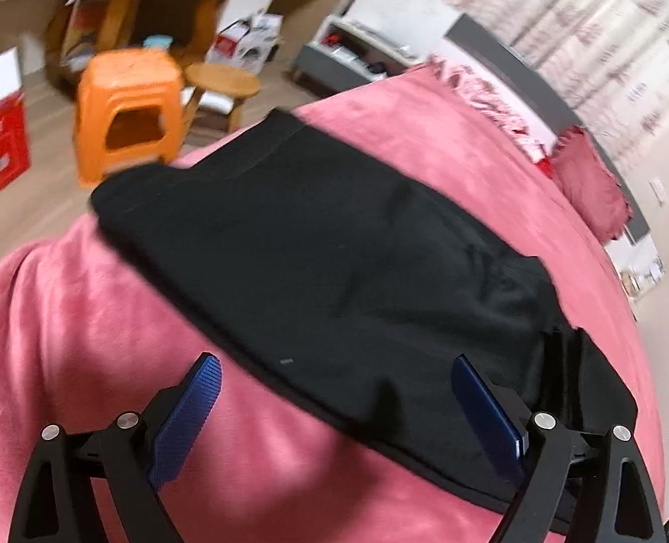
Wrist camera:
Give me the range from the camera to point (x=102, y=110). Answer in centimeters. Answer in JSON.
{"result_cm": 45.6}
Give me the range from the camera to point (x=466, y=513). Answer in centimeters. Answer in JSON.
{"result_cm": 12.4}
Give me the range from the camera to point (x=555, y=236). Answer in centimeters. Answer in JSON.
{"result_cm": 56.9}
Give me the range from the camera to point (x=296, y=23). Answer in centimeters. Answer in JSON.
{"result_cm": 149.7}
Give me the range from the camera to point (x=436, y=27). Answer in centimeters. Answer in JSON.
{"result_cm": 120.9}
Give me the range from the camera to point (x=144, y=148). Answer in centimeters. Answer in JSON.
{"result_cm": 63.7}
